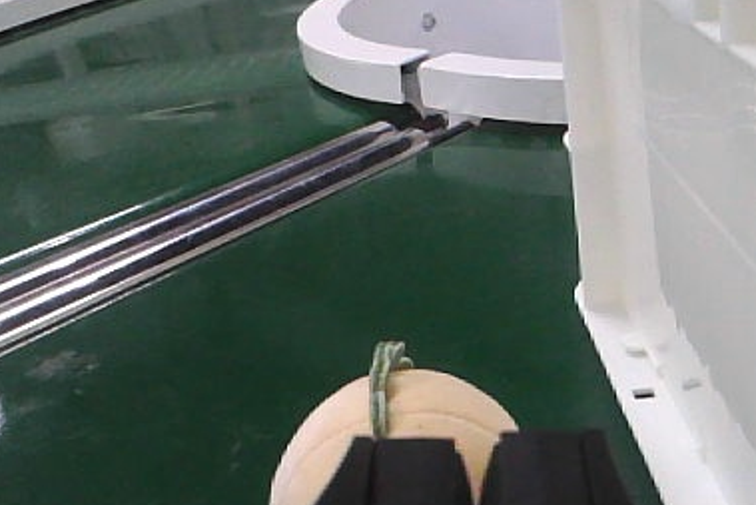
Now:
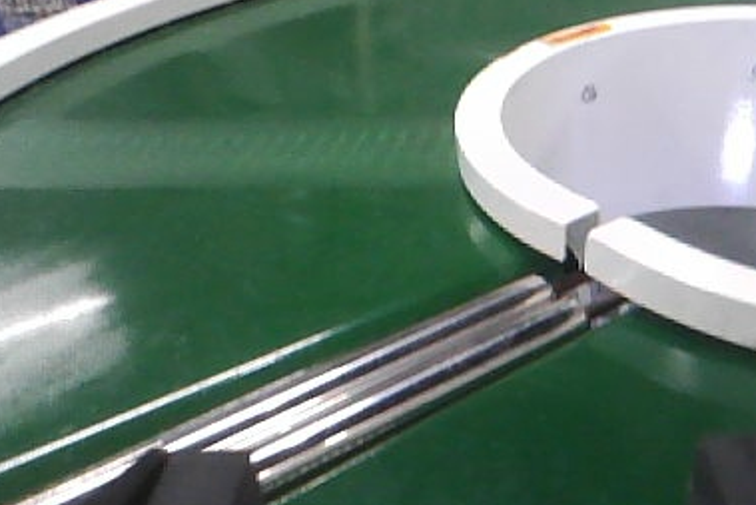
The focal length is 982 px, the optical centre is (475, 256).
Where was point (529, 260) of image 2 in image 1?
[374, 114]
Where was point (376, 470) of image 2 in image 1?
[234, 252]
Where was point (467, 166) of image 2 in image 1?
[308, 50]
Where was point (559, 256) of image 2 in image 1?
[398, 100]
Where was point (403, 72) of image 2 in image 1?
[251, 25]
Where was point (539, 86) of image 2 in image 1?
[377, 9]
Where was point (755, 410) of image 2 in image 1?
hidden
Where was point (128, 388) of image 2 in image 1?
out of view
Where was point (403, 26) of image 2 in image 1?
out of view
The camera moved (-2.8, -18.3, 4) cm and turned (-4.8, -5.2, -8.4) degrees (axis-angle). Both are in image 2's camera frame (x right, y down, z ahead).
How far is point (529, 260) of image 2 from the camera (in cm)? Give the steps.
Same point in image 1: (374, 114)
Lens distortion: small
Corrected for the turn = (374, 114) rotated by (4.8, 5.2, 8.4) degrees = (490, 23)
Parallax in y = 23 - 260 = -237 px
Pixels from centre = 23 - 256 = -233 px
Depth = (focal length * move down - pixels from centre * move ahead) / parallax = (982 * (-18.3) - (-233) * 4) / (-237) = (-17970.6 - (-932)) / (-237) = -17038.6 / (-237) = 71.9 cm
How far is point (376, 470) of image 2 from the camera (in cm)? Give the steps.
Same point in image 1: (234, 252)
Lens distortion: small
Corrected for the turn = (234, 252) rotated by (4.8, 5.2, 8.4) degrees = (335, 142)
Parallax in y = 142 - 470 = -328 px
Pixels from centre = 142 - 256 = -114 px
Depth = (focal length * move down - pixels from centre * move ahead) / parallax = (982 * (-18.3) - (-114) * 4) / (-328) = (-17970.6 - (-456)) / (-328) = -17514.6 / (-328) = 53.4 cm
